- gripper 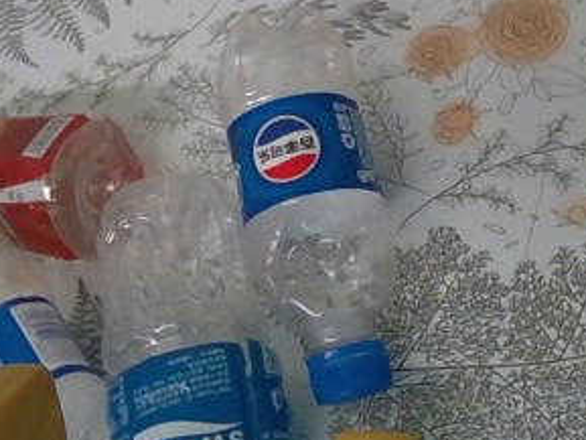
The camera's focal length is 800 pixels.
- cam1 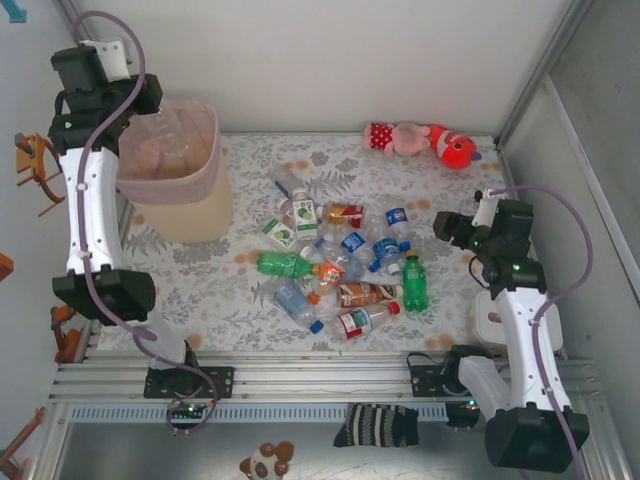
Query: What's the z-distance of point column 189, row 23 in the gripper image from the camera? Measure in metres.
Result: Roughly 0.424 m.
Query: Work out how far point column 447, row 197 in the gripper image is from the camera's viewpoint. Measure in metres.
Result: Roughly 0.335 m.
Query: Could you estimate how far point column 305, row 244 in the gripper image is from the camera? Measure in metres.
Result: Approximately 0.299 m.
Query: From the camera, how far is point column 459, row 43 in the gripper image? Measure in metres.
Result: Roughly 0.358 m.
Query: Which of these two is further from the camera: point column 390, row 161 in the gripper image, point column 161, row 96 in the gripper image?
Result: Point column 161, row 96 in the gripper image sits farther back.
